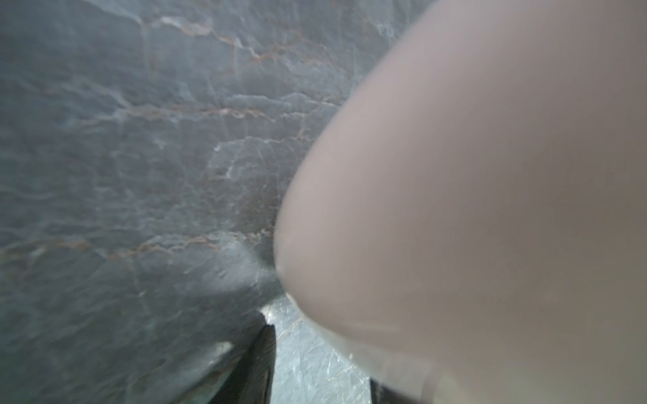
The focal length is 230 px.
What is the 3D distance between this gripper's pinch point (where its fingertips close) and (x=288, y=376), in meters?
0.033

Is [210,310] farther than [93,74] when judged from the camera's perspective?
Yes

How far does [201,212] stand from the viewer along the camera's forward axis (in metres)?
0.073

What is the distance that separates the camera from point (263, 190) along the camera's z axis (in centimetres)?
8.7

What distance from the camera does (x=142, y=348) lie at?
66mm

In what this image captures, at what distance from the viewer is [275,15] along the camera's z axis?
0.082 metres

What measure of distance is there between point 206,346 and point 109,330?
29 mm

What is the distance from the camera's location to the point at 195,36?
2.60 inches

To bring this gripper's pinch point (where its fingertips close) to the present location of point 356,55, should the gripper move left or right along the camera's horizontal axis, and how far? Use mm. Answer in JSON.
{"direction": "right", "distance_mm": 19}

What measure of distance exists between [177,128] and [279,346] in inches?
3.59

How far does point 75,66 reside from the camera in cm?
5.1

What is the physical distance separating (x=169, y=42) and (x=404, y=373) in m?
0.114

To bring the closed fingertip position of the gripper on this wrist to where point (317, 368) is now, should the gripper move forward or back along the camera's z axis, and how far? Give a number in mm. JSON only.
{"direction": "forward", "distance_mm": 28}

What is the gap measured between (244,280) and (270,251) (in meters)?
0.014

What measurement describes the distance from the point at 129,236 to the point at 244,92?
0.176 ft

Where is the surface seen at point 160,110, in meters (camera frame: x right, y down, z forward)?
(-0.045, -0.025, 0.063)

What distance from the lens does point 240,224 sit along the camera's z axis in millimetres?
82

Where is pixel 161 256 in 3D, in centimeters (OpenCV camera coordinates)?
(-4.7, 1.4, 6.7)

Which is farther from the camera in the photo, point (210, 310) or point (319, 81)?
point (319, 81)

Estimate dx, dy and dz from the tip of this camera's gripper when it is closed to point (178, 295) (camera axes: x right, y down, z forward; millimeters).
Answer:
(-44, -24, -23)

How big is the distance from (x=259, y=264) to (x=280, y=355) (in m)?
0.044

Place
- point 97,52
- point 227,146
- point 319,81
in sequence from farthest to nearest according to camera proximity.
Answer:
point 319,81 > point 227,146 > point 97,52

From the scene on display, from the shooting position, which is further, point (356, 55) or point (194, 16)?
point (356, 55)

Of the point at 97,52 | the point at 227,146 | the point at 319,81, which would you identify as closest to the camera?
the point at 97,52

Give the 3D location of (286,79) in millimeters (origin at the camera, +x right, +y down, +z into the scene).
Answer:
(-13, -46, 88)

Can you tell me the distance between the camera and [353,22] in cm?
10.9

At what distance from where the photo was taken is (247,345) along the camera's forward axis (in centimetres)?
9.0
